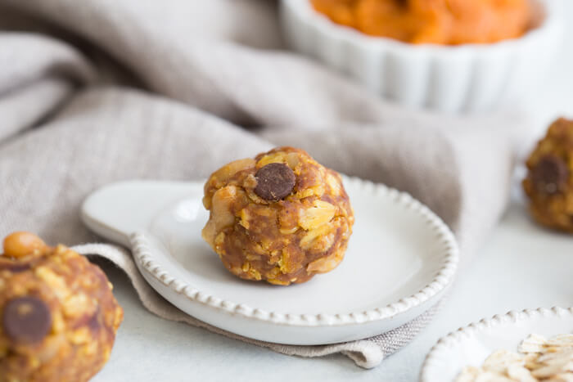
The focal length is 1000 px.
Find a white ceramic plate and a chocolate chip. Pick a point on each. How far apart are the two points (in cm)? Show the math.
White ceramic plate: pixel (301, 312), depth ≈ 24.9 cm
Chocolate chip: pixel (274, 182), depth ≈ 25.0 cm
Difference in the image plane ≈ 3.3 cm
Depth difference = 25.0 − 24.9 = 0.1 cm
Total distance = √(difference in the image plane² + depth difference²) = √(3.3² + 0.1²) = 3.3 cm
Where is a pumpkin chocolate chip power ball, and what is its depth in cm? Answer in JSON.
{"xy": [278, 216], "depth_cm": 24.8}
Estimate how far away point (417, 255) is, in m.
0.276
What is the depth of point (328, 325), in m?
0.237
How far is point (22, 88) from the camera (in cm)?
34.7
